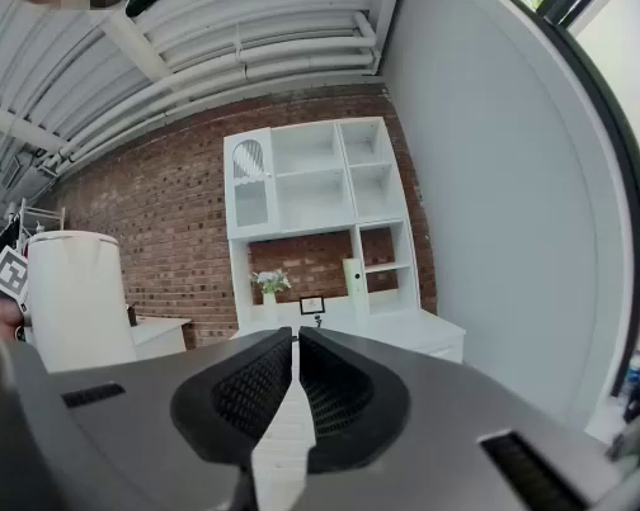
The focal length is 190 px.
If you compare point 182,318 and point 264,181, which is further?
point 182,318

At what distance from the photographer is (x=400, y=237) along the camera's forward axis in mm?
1133

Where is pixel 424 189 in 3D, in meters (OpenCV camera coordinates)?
(0.812, -0.485, 1.341)

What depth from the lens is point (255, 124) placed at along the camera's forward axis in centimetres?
133.6

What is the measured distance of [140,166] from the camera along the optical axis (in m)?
1.285

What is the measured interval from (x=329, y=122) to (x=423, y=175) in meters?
0.808

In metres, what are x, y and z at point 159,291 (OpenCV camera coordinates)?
(-1.353, 0.341, 1.301)

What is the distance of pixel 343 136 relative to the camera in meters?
1.180

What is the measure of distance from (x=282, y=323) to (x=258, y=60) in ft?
6.312

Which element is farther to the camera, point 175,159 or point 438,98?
point 175,159

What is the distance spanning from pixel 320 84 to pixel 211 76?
38.32 inches

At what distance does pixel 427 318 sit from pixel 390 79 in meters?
1.896

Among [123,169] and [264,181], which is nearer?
[264,181]

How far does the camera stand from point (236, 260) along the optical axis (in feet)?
3.467

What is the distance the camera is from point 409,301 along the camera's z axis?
1.123m

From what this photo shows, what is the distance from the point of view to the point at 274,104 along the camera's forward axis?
1.343m

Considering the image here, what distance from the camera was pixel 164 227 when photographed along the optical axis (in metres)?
1.305

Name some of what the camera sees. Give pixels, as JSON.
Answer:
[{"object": "kettle", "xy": [78, 299]}]
